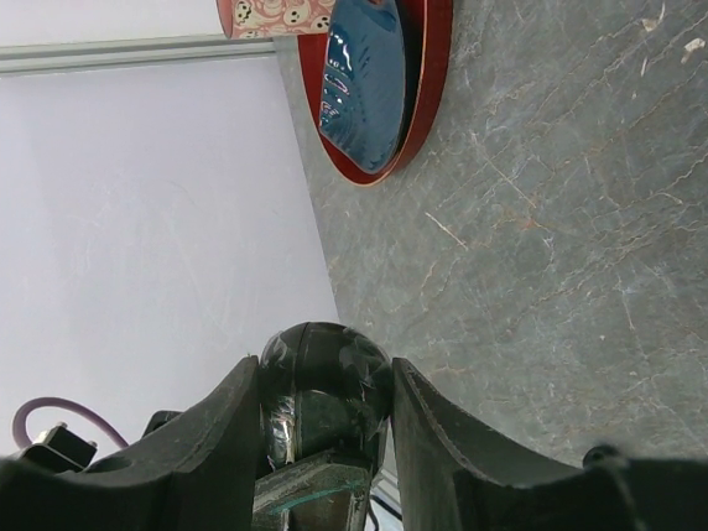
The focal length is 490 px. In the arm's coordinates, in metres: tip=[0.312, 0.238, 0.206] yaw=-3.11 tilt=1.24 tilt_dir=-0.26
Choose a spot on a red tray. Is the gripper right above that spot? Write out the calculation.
Red tray: pixel (432, 73)
Where the gripper would land: right of the image
Gap right in the image ≈ -0.241 m
Gap up in the image ≈ 0.040 m
Image right, in the arm's axes = (cos(yaw), sin(yaw)) = (cos(-3.11), sin(-3.11)) = (-1.000, -0.032)
Image up, in the arm's axes = (-sin(yaw), cos(yaw)) = (0.032, -1.000)
Move = gap right × image right + gap up × image up = -0.241 × (-1.000, -0.032) + 0.040 × (0.032, -1.000) = (0.242, -0.032) m
New position = tip + move = (0.312, 0.238) + (0.242, -0.032) = (0.554, 0.206) m
Length of the move = √(0.242² + (-0.032)²) = 0.244 m
Lined up (within 0.02 m)? 0.244 ≥ 0.02, so no
